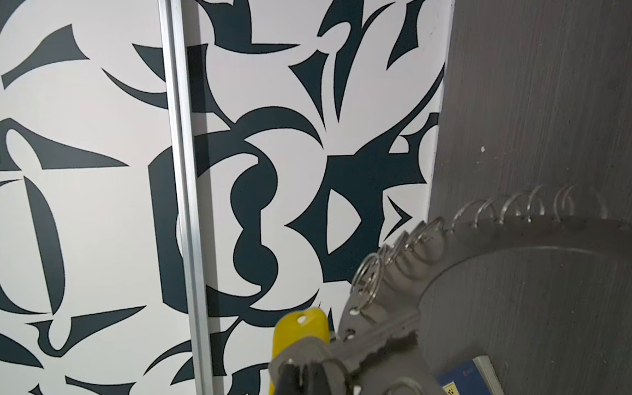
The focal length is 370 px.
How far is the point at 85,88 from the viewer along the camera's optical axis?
48.9 cm

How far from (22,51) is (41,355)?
45.1cm

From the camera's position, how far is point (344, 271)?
0.699 meters

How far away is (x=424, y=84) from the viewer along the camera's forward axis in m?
0.608

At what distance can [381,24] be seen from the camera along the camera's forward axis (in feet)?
1.839

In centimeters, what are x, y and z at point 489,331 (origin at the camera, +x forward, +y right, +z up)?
(52.4, 23.6, -17.0)

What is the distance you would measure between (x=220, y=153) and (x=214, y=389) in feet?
1.428

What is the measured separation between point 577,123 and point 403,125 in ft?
0.924

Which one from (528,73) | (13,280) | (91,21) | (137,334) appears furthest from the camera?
(137,334)

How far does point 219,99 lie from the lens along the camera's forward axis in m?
0.541

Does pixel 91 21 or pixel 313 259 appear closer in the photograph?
pixel 91 21

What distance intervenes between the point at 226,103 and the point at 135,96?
0.422ft

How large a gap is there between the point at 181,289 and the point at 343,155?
348mm

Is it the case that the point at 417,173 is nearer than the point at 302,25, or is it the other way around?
the point at 302,25

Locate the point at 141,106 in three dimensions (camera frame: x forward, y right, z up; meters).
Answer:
(0.514, -0.254, 0.125)

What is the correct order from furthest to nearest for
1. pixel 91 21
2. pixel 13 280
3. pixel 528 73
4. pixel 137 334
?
pixel 137 334
pixel 13 280
pixel 91 21
pixel 528 73

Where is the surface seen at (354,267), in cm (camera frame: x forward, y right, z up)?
(70.2, 6.9, -12.1)

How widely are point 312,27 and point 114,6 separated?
0.273 m

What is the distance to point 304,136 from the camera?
59.5cm

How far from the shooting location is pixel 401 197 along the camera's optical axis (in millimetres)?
672

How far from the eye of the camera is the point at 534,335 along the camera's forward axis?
0.449 m

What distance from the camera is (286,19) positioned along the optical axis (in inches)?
20.74

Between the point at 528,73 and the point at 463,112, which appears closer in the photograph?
the point at 528,73
